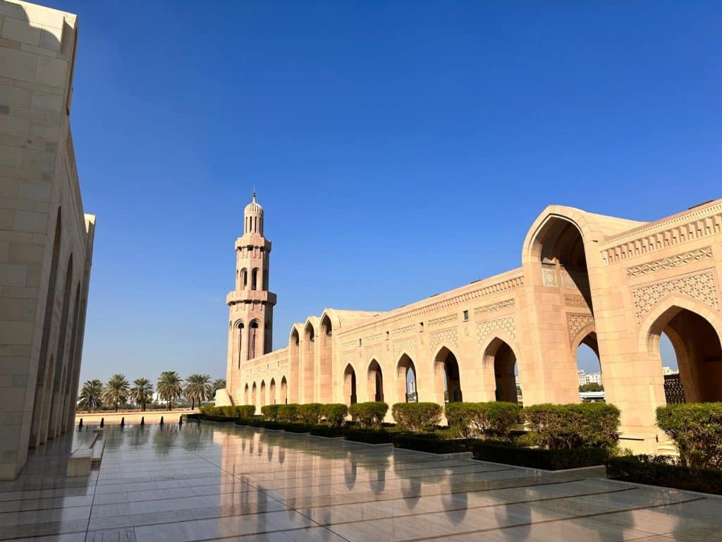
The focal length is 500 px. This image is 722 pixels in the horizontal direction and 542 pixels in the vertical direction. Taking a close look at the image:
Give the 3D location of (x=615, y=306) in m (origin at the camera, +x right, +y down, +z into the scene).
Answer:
(6.19, 0.87, 12.26)

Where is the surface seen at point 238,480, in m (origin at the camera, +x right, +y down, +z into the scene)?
(-2.09, 3.58, 8.61)

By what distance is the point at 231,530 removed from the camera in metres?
5.24

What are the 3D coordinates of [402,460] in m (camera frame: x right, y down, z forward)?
(0.91, 4.11, 10.95)

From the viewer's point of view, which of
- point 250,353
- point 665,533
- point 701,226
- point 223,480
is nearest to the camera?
point 665,533

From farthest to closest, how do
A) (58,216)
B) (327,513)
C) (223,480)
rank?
(58,216) → (223,480) → (327,513)

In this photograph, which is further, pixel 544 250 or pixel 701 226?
pixel 544 250

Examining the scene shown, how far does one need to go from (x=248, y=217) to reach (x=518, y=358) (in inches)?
1452

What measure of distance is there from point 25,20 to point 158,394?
5243 cm

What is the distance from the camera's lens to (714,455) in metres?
7.62

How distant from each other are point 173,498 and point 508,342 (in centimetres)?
1102

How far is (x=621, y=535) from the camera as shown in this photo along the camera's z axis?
4.89 meters

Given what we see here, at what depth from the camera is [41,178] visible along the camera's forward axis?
986 cm

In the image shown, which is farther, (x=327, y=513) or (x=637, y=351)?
(x=637, y=351)

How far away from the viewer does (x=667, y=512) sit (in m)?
5.75

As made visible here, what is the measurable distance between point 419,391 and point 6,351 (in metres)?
13.8

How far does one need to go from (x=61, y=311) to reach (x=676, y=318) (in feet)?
61.9

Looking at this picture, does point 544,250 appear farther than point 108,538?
Yes

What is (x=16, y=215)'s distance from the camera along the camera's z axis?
31.3 ft

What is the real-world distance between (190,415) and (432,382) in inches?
1069

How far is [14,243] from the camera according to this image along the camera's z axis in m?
9.42

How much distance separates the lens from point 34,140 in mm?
9930

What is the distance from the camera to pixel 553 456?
8758 millimetres
